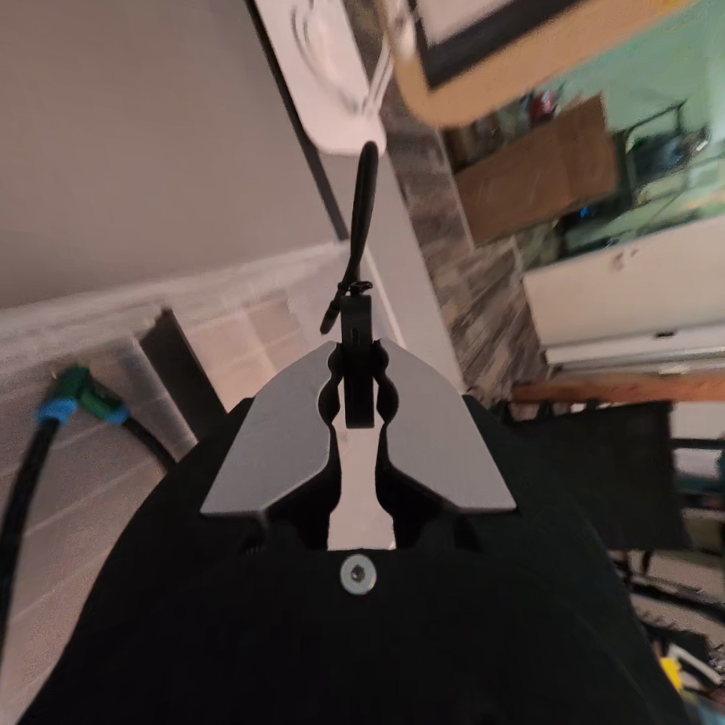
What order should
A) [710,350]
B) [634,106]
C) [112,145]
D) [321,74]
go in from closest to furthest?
[112,145] < [321,74] < [710,350] < [634,106]

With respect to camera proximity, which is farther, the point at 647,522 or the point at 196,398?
the point at 647,522

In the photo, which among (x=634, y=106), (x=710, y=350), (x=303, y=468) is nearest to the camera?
(x=303, y=468)

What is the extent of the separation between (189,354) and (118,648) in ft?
0.45

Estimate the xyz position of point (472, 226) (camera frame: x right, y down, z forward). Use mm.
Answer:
(898, -1107, 2481)

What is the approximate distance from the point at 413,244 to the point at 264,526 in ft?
1.59

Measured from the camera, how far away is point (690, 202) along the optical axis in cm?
384.9

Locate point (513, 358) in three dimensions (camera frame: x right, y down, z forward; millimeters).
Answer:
(1489, -43, 3003)

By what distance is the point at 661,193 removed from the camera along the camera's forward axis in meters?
4.09

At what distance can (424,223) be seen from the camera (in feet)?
6.58

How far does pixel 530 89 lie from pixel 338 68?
258 millimetres

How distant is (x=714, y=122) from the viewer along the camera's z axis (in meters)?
4.12

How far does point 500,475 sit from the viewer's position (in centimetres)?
7.1

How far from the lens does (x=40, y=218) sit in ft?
0.59

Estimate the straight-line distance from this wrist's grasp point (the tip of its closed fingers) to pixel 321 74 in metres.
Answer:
0.40

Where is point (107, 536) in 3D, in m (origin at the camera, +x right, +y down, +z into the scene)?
(-0.151, 0.104, 0.181)

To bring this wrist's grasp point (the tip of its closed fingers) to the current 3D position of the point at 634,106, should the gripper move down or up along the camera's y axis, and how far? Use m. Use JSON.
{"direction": "up", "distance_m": 3.845}

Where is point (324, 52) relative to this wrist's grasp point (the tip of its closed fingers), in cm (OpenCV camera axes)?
(-4.4, -36.1, 21.7)

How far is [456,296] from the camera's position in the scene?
223.0cm

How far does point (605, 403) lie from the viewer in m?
2.39

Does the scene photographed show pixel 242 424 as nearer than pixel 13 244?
Yes

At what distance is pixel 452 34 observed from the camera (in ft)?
0.79

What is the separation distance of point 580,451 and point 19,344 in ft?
2.75

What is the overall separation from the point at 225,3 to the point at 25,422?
39.1cm

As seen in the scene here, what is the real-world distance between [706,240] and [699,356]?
55.81 inches

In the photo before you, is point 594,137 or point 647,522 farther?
point 594,137

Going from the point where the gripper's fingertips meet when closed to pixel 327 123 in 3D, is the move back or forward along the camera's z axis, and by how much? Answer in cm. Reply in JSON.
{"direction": "forward", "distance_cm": 21.7}
